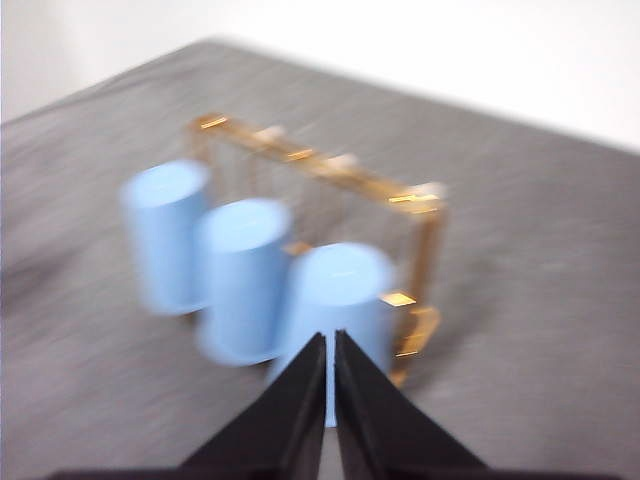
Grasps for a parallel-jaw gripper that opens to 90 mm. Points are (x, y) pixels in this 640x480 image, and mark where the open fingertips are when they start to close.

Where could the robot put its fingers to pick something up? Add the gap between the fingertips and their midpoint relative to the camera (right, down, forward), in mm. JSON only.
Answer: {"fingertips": [[299, 196], [322, 182]], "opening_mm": 25, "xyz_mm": [-13, -38, 351]}

